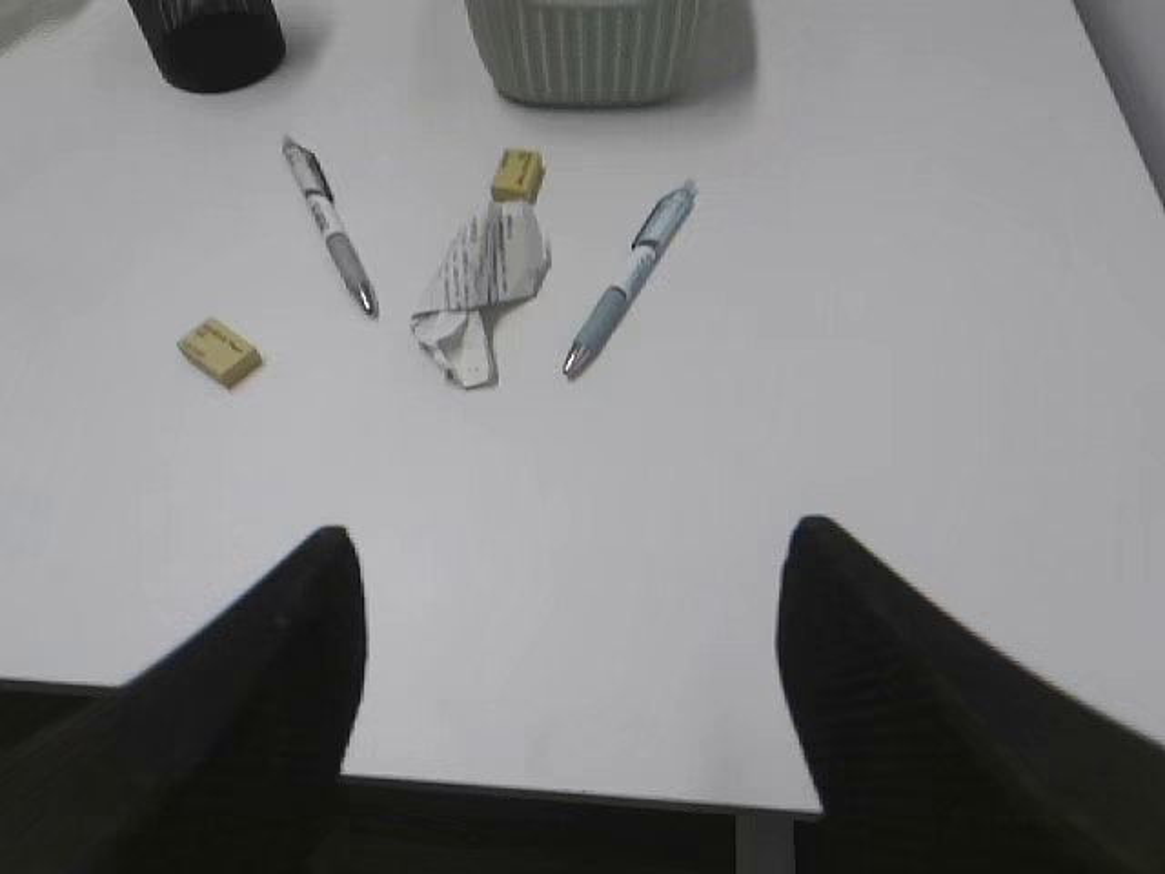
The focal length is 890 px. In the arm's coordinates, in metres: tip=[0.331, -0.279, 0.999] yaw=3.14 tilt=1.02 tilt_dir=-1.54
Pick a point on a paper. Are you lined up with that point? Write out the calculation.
Paper: pixel (496, 264)
Where the gripper would land if it went straight down: (602, 841)
Error right in the image: about -0.041 m
Error up in the image: about 0.243 m
Image right, in the arm's axes = (cos(yaw), sin(yaw)) = (cos(3.14), sin(3.14)) = (-1.000, 0.002)
Image up, in the arm's axes = (-sin(yaw), cos(yaw)) = (-0.002, -1.000)
Move = error right * image right + error up * image up = -0.041 * (-1.000, 0.002) + 0.243 * (-0.002, -1.000) = (0.041, -0.243) m
Goal = tip + move = (0.331, -0.279) + (0.041, -0.243) = (0.372, -0.522) m
Length of the move = sqrt(0.041^2 + (-0.243)^2) = 0.246 m
Lined up (within 0.02 m)? 0.246 >= 0.02, so no
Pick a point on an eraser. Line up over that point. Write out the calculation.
Eraser: pixel (215, 350)
Where the gripper would land if it went straight down: (602, 841)
Error right in the image: about -0.169 m
Error up in the image: about 0.205 m
Image right, in the arm's axes = (cos(yaw), sin(yaw)) = (cos(3.14), sin(3.14)) = (-1.000, 0.002)
Image up, in the arm's axes = (-sin(yaw), cos(yaw)) = (-0.002, -1.000)
Move = error right * image right + error up * image up = -0.169 * (-1.000, 0.002) + 0.205 * (-0.002, -1.000) = (0.169, -0.205) m
Goal = tip + move = (0.331, -0.279) + (0.169, -0.205) = (0.500, -0.484) m
Length of the move = sqrt(0.169^2 + (-0.205)^2) = 0.266 m
Lined up already (within 0.02 m)? 0.266 >= 0.02, so no
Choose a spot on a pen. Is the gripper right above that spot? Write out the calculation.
Pen: pixel (674, 210)
Where the gripper would land if it went straight down: (602, 841)
Error right in the image: about 0.048 m
Error up in the image: about 0.293 m
Image right, in the arm's axes = (cos(yaw), sin(yaw)) = (cos(3.14), sin(3.14)) = (-1.000, 0.002)
Image up, in the arm's axes = (-sin(yaw), cos(yaw)) = (-0.002, -1.000)
Move = error right * image right + error up * image up = 0.048 * (-1.000, 0.002) + 0.293 * (-0.002, -1.000) = (-0.049, -0.293) m
Goal = tip + move = (0.331, -0.279) + (-0.049, -0.293) = (0.282, -0.572) m
Length of the move = sqrt((-0.049)^2 + (-0.293)^2) = 0.297 m
Lined up (within 0.02 m)? 0.297 >= 0.02, so no
